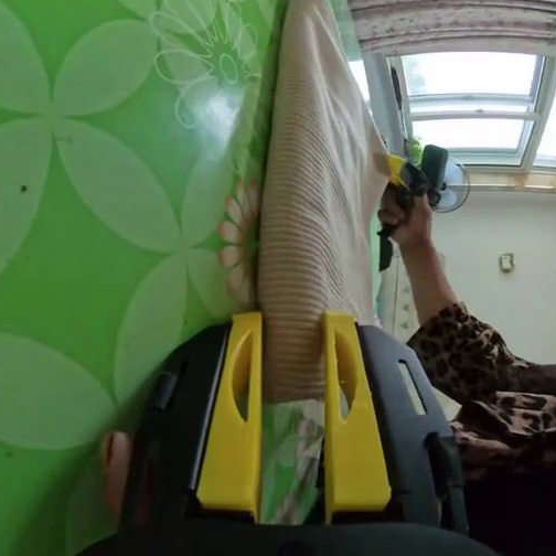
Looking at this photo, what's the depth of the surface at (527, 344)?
Along the camera's viewing axis, the surface at (527, 344) is 272.6 centimetres out.
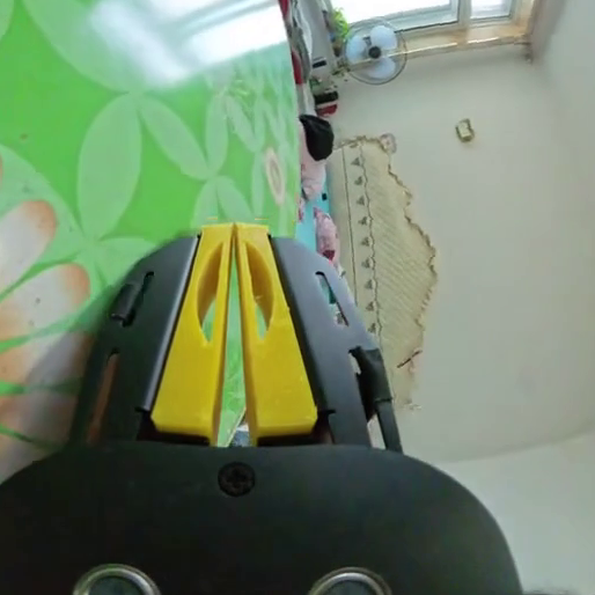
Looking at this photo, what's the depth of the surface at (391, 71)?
Along the camera's viewing axis, the surface at (391, 71) is 234.5 centimetres out.
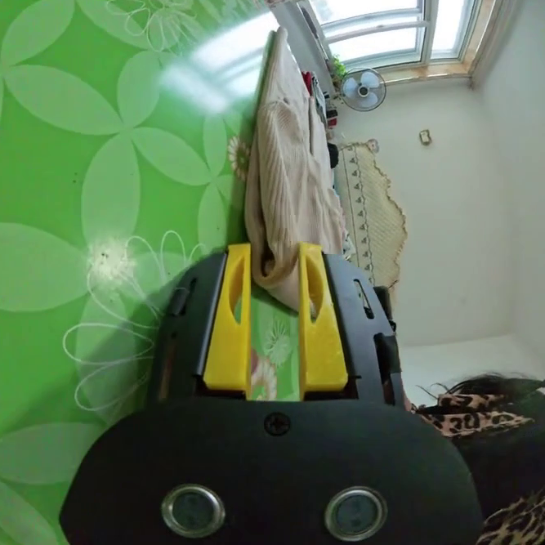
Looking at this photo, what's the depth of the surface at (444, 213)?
Along the camera's viewing axis, the surface at (444, 213) is 274.9 centimetres out.
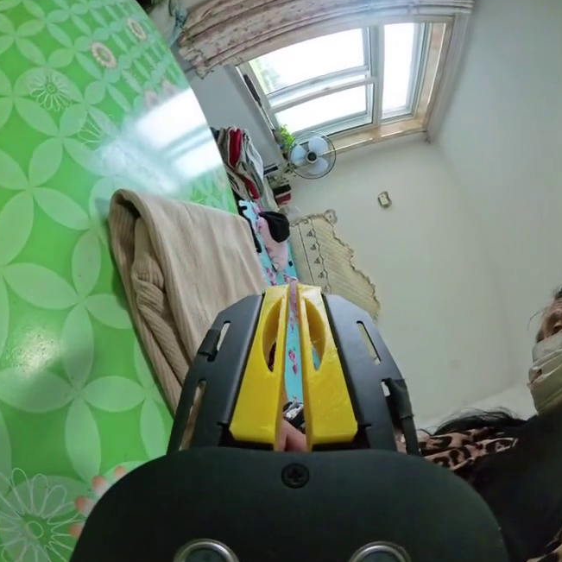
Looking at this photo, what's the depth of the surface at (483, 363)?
Along the camera's viewing axis, the surface at (483, 363) is 253.0 centimetres out.
